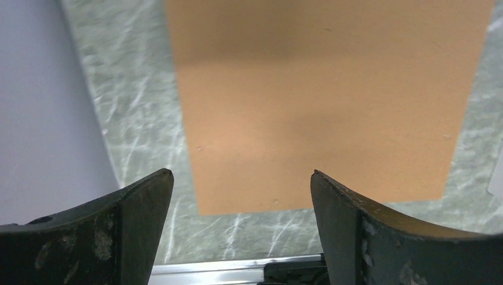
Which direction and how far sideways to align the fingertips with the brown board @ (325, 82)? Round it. 0.08 m right.
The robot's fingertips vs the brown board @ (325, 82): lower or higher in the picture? Lower.
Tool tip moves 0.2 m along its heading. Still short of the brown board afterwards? No.
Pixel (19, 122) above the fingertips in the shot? Yes.
